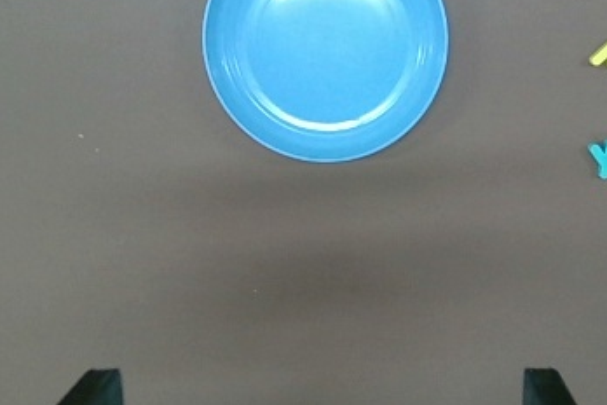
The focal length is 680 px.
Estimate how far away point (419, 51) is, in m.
0.560
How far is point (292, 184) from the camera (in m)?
0.588
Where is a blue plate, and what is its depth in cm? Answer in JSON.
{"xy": [325, 25], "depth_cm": 56.1}
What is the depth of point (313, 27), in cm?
56.1
